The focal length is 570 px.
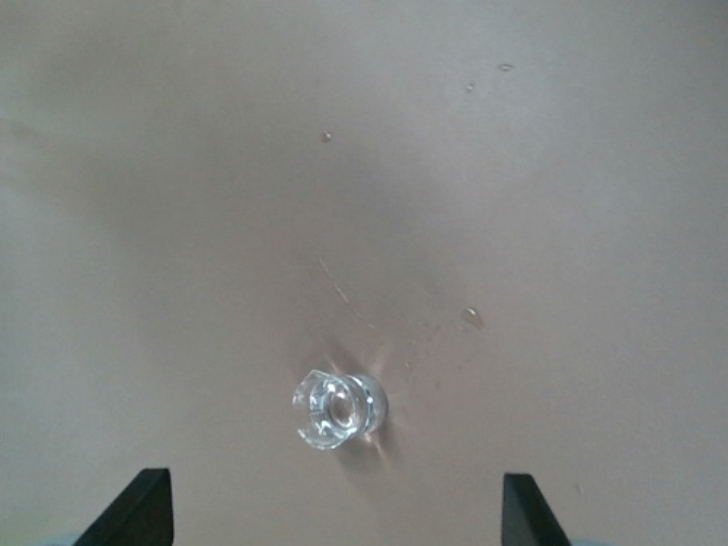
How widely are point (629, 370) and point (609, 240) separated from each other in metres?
0.085

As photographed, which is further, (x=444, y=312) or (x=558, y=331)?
(x=444, y=312)

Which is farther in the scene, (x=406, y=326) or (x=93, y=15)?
(x=93, y=15)

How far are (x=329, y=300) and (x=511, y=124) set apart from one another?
19.0cm

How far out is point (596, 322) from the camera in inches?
14.29

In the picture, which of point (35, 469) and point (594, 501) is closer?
point (594, 501)

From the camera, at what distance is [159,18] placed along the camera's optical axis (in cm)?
56.5

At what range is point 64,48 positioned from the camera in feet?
2.023

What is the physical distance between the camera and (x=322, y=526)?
421 mm

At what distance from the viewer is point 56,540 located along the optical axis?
52.6 cm

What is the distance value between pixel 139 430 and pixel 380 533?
24.0cm

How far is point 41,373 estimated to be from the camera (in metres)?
0.564

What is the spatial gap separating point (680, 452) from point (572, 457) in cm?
6.3

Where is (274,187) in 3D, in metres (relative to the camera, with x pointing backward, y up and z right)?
(-0.481, 0.073, -0.075)

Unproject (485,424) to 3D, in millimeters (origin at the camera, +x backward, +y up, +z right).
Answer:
(-383, -104, 83)

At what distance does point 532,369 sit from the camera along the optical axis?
37.5 centimetres

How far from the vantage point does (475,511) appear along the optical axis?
0.378 metres

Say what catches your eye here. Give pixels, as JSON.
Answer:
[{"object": "glass", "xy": [337, 411]}]
